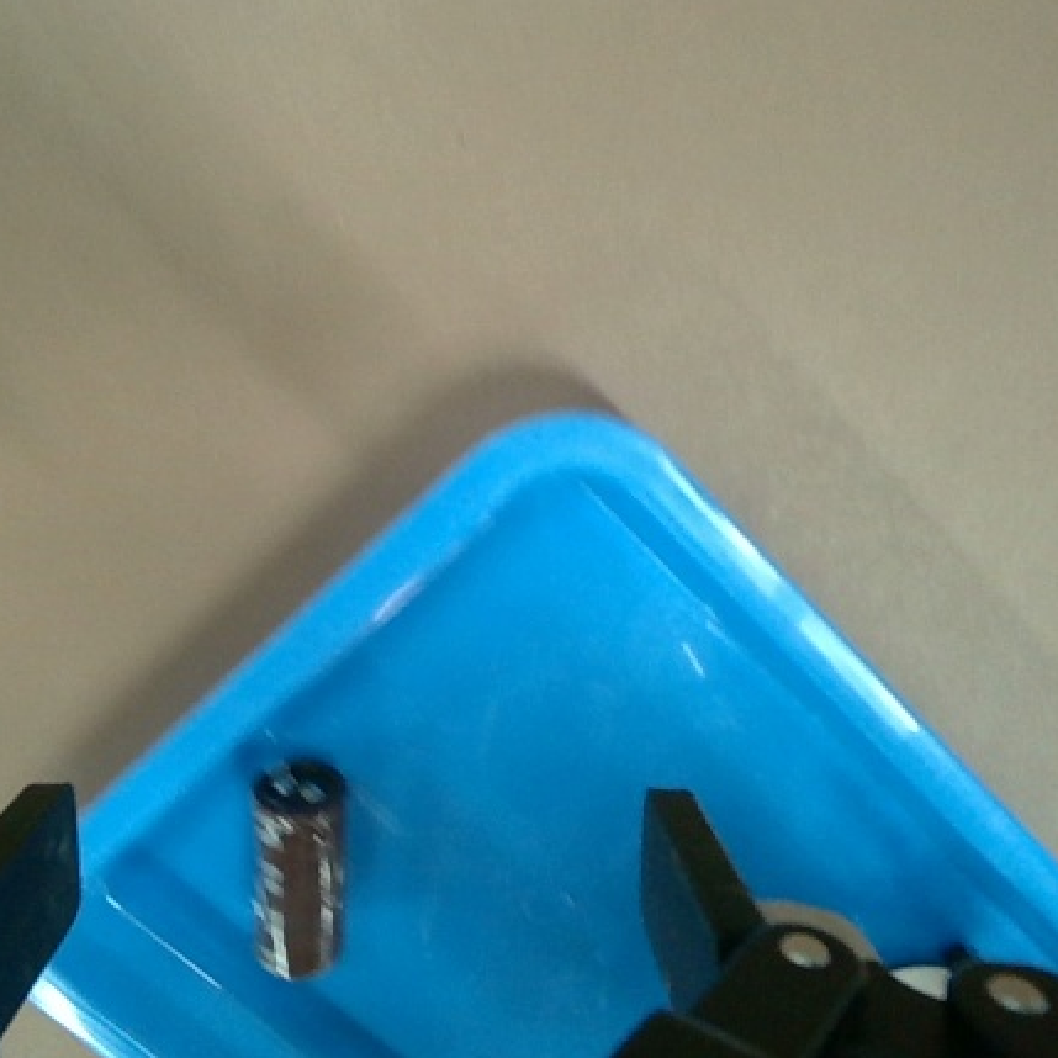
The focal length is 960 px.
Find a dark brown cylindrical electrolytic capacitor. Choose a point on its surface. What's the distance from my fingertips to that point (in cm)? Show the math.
Where the fingertips would meet: pixel (359, 840), depth ~ 16.4 cm
Dark brown cylindrical electrolytic capacitor: pixel (299, 800), depth ~ 29.1 cm
Ahead = object depth - fingertip depth = 29.1 - 16.4 = 12.7 cm
Right of the fingertips ~ -2.6 cm
Down from the fingertips ~ 3.6 cm
Distance = sqrt(ahead**2 + right**2 + down**2) = sqrt(12.7**2 + (-2.6)**2 + 3.6**2) = 13.5 cm
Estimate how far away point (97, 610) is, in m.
0.296
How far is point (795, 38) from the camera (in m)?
0.243
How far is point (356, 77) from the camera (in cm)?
25.0
